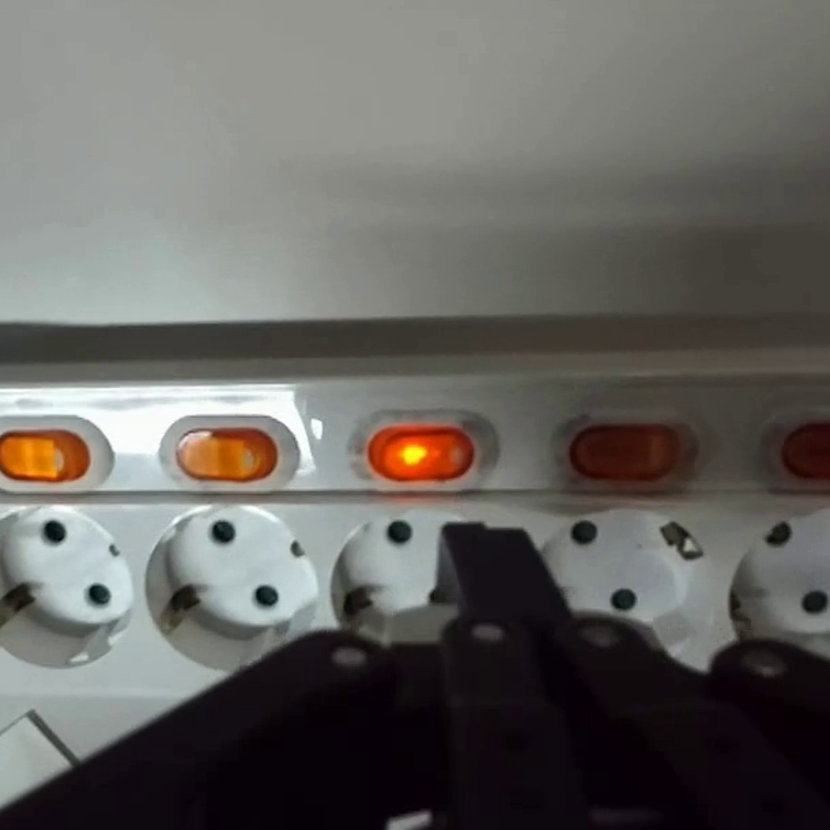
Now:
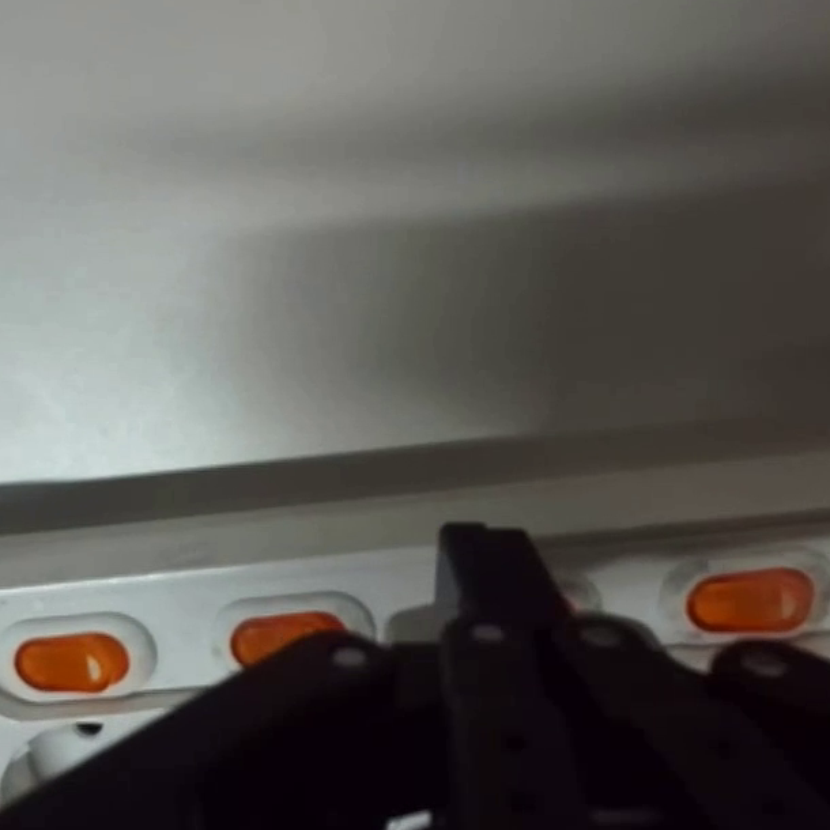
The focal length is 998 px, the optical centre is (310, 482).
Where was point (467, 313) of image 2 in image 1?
[416, 203]
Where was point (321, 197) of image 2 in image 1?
[299, 89]
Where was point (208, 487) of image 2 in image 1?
[182, 341]
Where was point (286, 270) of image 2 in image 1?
[264, 150]
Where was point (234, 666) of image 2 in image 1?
[179, 472]
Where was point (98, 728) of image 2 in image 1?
[62, 536]
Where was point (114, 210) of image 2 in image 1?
[125, 86]
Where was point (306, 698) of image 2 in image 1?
on the gripper
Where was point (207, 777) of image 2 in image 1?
on the gripper
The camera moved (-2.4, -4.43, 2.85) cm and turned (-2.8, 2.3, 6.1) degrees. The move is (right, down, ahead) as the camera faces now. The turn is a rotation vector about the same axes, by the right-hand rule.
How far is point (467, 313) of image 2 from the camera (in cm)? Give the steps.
In image 1: (416, 203)
Lens distortion: small
Corrected for the turn = (416, 203) rotated by (2.8, -2.3, -6.1) degrees = (344, 143)
Parallax in y = 143 - 313 = -170 px
Pixels from centre = 143 - 482 = -339 px
Depth = (focal length · move down - pixels from centre · move ahead) / parallax = (998 · (-4.43) - (-339) · 2.85) / (-170) = (-4421.14 - (-966.15)) / (-170) = -3454.99 / (-170) = 20.3 cm
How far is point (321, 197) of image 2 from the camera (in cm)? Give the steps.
In image 1: (299, 89)
Lens distortion: small
Corrected for the turn = (299, 89) rotated by (2.8, -2.3, -6.1) degrees = (213, 36)
Parallax in y = 36 - 197 = -161 px
Pixels from centre = 36 - 482 = -446 px
Depth = (focal length · move down - pixels from centre · move ahead) / parallax = (998 · (-4.43) - (-446) · 2.85) / (-161) = (-4421.14 - (-1271.1)) / (-161) = -3150.04 / (-161) = 19.6 cm
